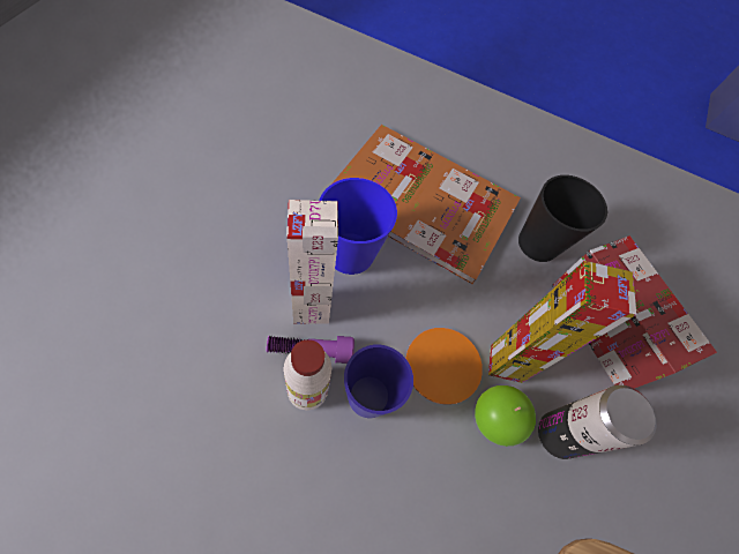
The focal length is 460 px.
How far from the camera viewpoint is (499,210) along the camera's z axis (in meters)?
0.65

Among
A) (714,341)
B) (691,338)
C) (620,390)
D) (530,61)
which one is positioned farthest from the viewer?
(530,61)

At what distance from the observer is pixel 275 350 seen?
51.6 cm

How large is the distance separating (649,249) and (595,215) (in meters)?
0.16

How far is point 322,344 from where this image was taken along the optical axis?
51.8 cm

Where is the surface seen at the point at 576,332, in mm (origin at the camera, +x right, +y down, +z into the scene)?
(184, 50, 406)

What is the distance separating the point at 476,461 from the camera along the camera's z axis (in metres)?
0.51

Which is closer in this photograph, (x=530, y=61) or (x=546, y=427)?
(x=546, y=427)

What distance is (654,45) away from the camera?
230.2 cm

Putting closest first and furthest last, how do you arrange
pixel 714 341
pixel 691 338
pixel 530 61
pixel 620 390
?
pixel 620 390 < pixel 691 338 < pixel 714 341 < pixel 530 61

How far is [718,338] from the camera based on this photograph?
0.61 meters

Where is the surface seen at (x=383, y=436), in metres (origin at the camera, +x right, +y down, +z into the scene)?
(0.016, 0.176, 0.505)

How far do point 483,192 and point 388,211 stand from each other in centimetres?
19.1

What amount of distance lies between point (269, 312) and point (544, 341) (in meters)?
0.31

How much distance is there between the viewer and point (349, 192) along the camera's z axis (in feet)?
1.80

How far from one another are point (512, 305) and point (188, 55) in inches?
24.78

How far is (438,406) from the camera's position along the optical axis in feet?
1.73

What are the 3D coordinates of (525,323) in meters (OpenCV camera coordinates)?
(0.160, 0.048, 0.470)

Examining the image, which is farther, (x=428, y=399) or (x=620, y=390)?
(x=428, y=399)

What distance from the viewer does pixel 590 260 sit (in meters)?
0.54

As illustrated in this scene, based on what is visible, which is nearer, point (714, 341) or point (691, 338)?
point (691, 338)

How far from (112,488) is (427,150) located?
57.2 cm

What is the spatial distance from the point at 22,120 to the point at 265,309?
44.8 cm
